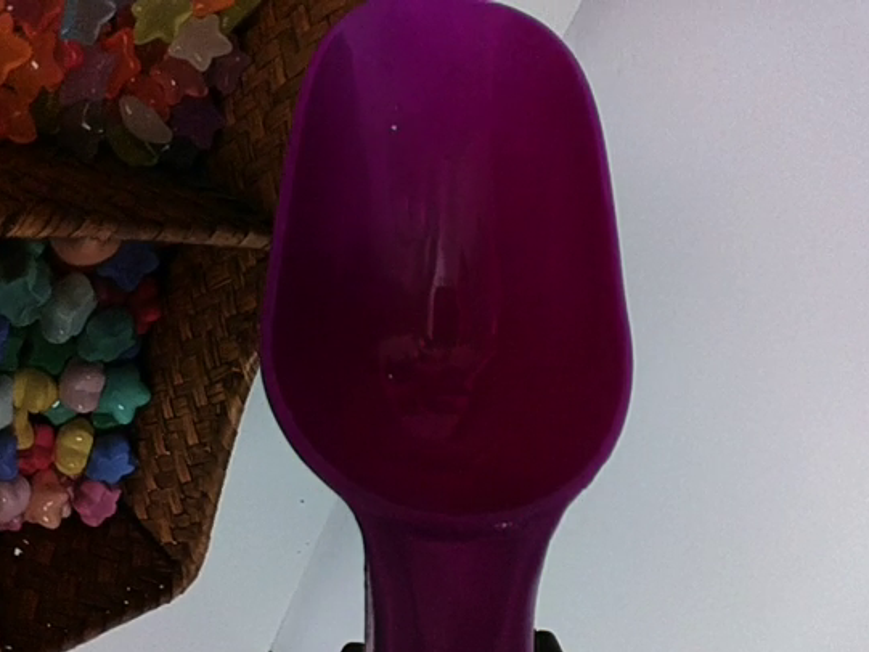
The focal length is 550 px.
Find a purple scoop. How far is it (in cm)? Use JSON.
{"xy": [448, 346], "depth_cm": 10.5}
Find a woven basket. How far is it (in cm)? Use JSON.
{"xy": [48, 590], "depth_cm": 16.5}
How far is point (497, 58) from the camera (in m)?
0.102
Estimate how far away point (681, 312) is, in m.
0.374
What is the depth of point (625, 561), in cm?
41.7
